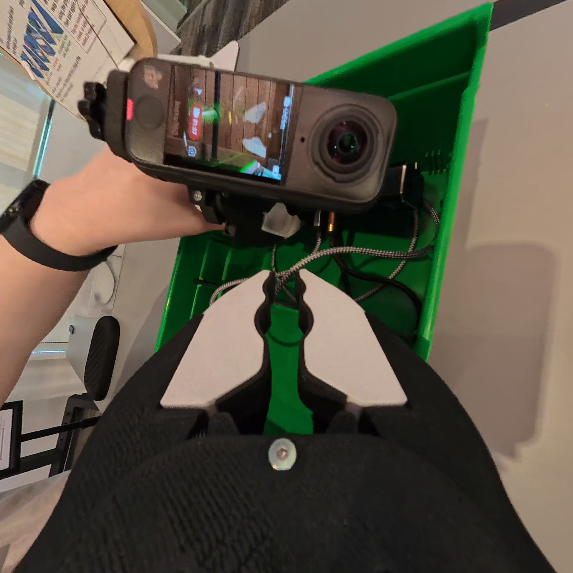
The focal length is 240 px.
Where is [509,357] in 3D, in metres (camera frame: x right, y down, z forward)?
(0.143, 0.046, 0.154)

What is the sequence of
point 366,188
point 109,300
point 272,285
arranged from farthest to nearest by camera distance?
point 109,300 > point 272,285 > point 366,188

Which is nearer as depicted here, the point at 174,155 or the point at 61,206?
the point at 174,155

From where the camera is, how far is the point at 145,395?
0.07 meters

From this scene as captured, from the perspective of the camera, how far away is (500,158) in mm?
172

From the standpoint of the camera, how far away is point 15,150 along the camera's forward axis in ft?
6.89

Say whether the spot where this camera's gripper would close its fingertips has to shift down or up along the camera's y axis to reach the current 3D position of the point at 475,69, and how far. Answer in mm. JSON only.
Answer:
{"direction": "up", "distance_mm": 89}

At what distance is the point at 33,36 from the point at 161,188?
1.385 feet

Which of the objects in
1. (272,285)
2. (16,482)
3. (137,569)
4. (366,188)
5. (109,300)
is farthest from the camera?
(16,482)

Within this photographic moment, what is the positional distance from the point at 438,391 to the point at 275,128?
105 millimetres

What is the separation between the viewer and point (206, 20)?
2258 mm

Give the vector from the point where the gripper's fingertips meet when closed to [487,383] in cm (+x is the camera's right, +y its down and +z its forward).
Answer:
(13.4, 7.0, 1.4)

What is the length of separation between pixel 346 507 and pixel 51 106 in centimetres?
354.9

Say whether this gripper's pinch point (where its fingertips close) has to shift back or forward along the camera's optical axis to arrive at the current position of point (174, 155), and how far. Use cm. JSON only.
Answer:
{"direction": "back", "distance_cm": 4.7}

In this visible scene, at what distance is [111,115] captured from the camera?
97 mm

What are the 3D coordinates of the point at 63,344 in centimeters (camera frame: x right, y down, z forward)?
(-224.6, 58.2, 242.3)

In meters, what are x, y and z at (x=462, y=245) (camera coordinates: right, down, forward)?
(0.130, -0.030, 0.178)

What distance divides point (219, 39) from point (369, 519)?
116.99 inches

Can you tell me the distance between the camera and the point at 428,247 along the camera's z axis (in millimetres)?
177

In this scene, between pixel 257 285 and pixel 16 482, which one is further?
pixel 16 482

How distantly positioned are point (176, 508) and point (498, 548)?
5.4cm

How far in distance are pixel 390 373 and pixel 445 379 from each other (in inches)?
5.42

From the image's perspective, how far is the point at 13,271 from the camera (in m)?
0.16

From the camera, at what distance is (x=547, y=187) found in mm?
155

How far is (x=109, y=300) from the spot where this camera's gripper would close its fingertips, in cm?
64.1

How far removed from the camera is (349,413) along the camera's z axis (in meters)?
0.06

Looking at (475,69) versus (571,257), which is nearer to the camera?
(475,69)
